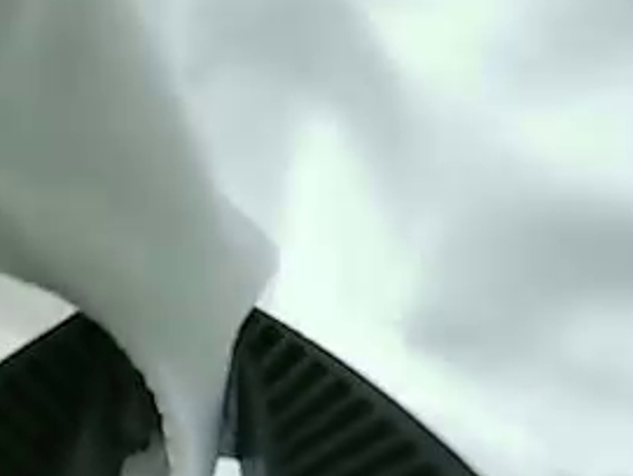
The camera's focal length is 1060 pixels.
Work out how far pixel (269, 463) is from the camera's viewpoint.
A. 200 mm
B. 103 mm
B
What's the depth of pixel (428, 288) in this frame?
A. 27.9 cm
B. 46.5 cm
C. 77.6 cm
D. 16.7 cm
D
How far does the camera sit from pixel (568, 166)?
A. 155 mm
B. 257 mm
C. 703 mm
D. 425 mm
A
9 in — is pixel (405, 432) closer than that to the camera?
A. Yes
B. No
A
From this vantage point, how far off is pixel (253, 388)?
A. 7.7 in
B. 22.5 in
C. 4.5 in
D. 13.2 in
C
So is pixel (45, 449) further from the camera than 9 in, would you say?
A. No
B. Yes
A
